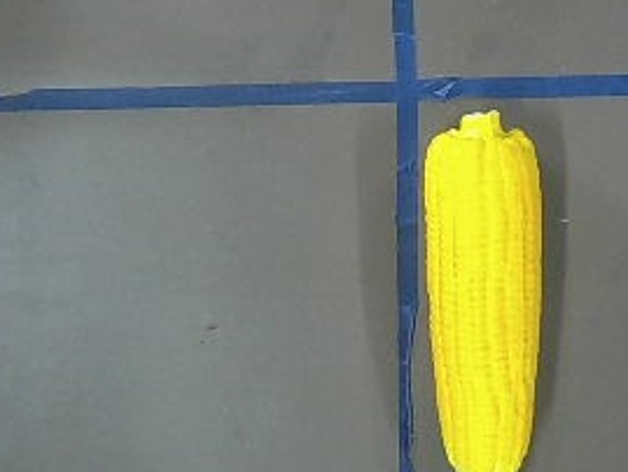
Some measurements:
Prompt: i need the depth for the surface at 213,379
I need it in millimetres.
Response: Approx. 520 mm.

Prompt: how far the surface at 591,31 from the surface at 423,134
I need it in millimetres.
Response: Approx. 90 mm.

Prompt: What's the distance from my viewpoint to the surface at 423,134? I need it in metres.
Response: Approx. 0.496 m.

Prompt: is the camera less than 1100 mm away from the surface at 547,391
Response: Yes.

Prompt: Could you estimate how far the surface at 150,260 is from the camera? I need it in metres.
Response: Approx. 0.511 m.

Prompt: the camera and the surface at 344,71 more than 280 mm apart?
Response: Yes.

